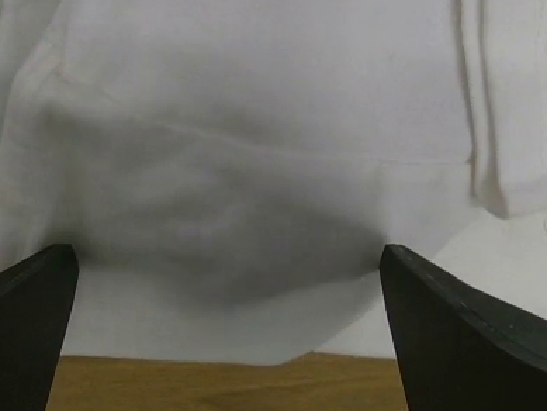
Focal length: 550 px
So how far away from us is the point at (222, 80) in this picture? Tell me briefly.

Maybe 5.2in.

So how far away from us is the point at (169, 325) in this picture? Tell me briefly.

Maybe 6.4in.

So how far away from us is the point at (269, 204) in this picture? Tell me briefly.

Maybe 5.8in.

So how far away from us is the point at (356, 393) in this picture? Tell me briefly.

Maybe 8.2in.

So how far away from us is the point at (21, 152) in this picture? Tell me briefly.

Maybe 5.3in.

So how far away from us is the point at (512, 52) in this picture? Tell me briefly.

Maybe 6.0in.

What's the range from the camera to the point at (165, 237)? Tell me briefly.

The camera is 5.8in from the point at (165, 237).

